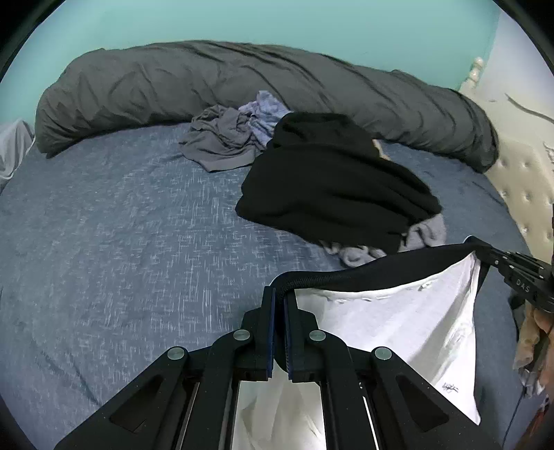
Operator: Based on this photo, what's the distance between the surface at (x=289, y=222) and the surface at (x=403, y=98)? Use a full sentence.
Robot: The surface at (x=403, y=98) lies at a distance from the surface at (x=289, y=222) of about 0.609 m.
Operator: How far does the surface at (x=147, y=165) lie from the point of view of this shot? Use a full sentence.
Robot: The surface at (x=147, y=165) lies at roughly 0.340 m from the camera.
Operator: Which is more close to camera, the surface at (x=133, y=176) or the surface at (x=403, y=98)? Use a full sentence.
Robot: When the surface at (x=133, y=176) and the surface at (x=403, y=98) are compared by distance to the camera, the closer is the surface at (x=133, y=176).
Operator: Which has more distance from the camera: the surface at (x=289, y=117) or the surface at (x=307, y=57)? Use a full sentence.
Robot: Of the two, the surface at (x=307, y=57) and the surface at (x=289, y=117), the farther is the surface at (x=307, y=57).
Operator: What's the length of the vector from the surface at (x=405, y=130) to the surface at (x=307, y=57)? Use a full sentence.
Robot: The direct distance between the surface at (x=405, y=130) and the surface at (x=307, y=57) works out to 0.365 m.
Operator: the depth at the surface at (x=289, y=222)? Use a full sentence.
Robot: The surface at (x=289, y=222) has a depth from the camera of 0.293 m.
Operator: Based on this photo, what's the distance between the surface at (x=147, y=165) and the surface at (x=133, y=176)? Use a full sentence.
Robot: Measured point to point, the surface at (x=147, y=165) and the surface at (x=133, y=176) are 0.036 m apart.
